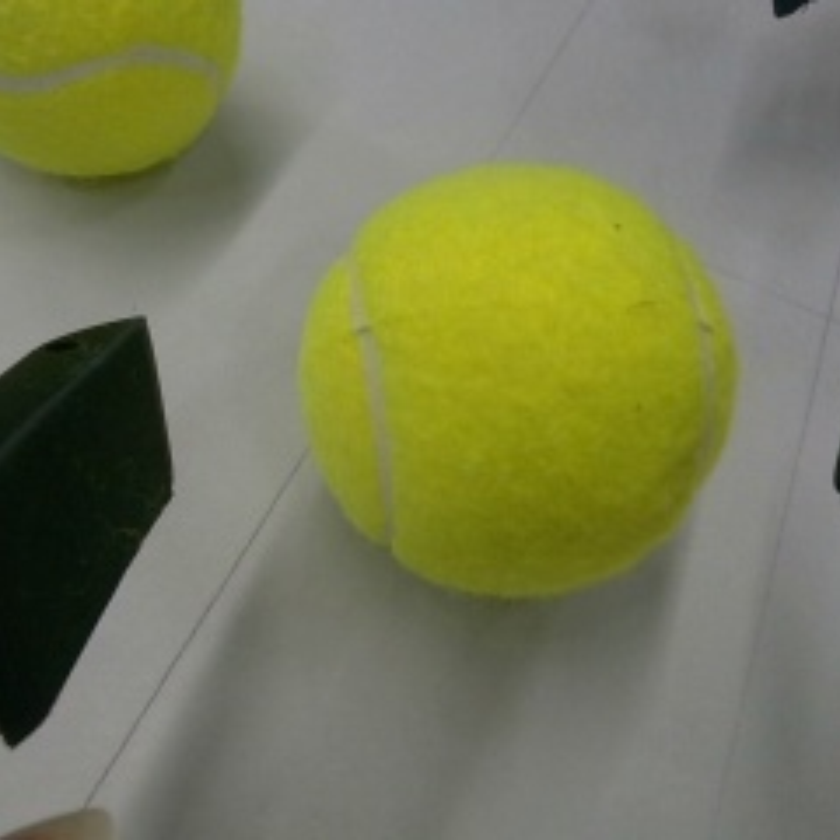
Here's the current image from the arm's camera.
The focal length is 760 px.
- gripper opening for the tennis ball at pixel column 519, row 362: 5.9 centimeters.
